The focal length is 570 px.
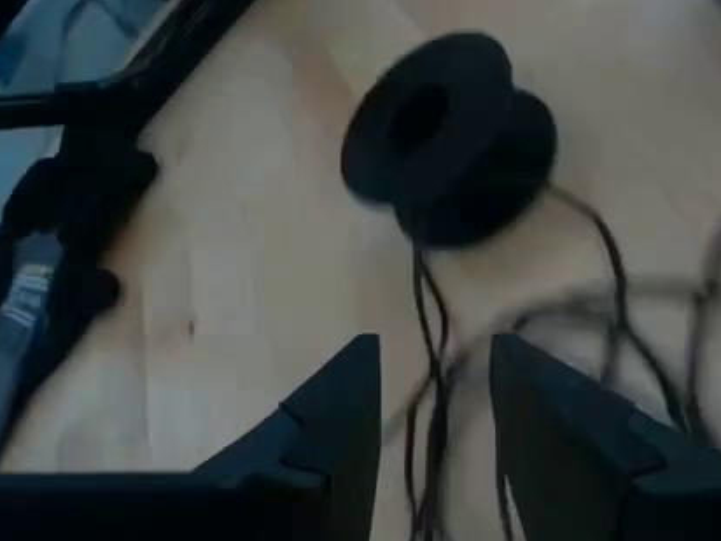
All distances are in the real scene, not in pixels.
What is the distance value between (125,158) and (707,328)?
380mm

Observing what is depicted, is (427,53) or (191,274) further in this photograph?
(191,274)

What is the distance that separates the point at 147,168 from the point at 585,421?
15.19 inches

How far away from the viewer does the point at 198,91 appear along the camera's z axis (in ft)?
1.357

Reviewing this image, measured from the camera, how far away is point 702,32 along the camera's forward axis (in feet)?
0.542

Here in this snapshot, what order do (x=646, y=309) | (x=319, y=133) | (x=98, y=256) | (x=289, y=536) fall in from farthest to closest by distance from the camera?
(x=98, y=256)
(x=319, y=133)
(x=646, y=309)
(x=289, y=536)

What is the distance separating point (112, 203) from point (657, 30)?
35.0 centimetres

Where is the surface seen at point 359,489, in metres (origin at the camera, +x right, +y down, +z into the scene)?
(0.000, 0.029, 0.076)

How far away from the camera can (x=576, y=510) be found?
0.223 ft

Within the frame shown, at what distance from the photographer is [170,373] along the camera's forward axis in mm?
285

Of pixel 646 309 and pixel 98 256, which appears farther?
pixel 98 256

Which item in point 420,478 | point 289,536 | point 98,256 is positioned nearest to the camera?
point 289,536

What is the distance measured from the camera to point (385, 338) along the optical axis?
0.660 feet

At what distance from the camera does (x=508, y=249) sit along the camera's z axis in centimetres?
18.1

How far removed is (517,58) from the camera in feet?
0.698

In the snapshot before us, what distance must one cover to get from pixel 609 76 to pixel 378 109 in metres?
0.078

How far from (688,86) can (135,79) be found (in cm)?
40.0

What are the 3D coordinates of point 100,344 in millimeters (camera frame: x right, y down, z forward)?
(-159, 45, 352)

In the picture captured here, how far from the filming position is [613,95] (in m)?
0.177

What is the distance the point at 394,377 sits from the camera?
7.52 inches

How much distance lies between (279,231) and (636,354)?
173mm

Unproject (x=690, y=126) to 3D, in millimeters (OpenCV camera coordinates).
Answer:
(94, -41, 157)

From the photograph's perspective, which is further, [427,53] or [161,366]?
[161,366]
